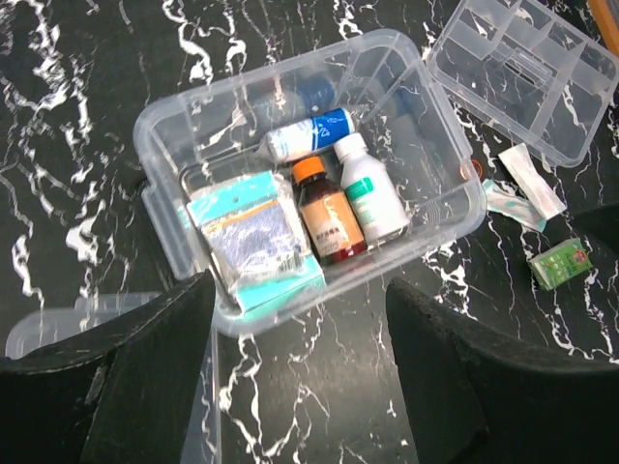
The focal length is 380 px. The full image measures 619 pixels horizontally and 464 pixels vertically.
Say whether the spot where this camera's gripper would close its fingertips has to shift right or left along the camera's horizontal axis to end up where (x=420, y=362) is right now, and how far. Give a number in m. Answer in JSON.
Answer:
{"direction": "right", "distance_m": 0.034}

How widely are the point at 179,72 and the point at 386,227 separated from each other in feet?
0.840

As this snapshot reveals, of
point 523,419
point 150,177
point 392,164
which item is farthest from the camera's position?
point 392,164

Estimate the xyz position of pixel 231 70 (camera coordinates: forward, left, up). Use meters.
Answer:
(0.387, 0.073, 0.169)

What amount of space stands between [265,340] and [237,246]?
100 mm

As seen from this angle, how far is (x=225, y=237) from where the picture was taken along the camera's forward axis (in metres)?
0.315

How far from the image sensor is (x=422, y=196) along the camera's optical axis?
0.361 m

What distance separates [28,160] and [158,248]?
14.3 cm

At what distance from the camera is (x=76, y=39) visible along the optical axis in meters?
0.366

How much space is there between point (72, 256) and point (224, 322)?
19.3 cm

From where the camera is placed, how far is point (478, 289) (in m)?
0.397

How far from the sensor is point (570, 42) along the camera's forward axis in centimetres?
42.9

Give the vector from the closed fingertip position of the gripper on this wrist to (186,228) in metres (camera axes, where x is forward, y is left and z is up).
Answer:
(0.097, 0.074, 0.023)

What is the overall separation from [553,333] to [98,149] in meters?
0.503

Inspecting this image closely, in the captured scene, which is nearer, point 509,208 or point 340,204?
point 340,204

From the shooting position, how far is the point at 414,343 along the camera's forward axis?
0.109 m

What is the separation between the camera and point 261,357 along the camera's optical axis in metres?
0.355

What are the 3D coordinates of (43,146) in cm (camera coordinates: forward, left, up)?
(34.8, 24.1, 8.2)

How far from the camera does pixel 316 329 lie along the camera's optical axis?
1.201 feet

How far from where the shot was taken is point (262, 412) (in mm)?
349

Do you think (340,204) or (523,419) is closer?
(523,419)

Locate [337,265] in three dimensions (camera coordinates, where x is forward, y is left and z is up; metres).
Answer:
(0.336, -0.030, -0.027)

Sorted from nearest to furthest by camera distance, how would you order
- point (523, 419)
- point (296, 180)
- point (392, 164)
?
point (523, 419) < point (296, 180) < point (392, 164)

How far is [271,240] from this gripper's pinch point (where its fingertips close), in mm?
180

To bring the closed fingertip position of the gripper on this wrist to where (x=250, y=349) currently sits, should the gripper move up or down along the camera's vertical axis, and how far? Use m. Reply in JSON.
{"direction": "down", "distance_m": 0.088}

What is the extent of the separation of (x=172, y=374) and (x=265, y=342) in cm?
26.1

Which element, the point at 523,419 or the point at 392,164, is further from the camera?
the point at 392,164
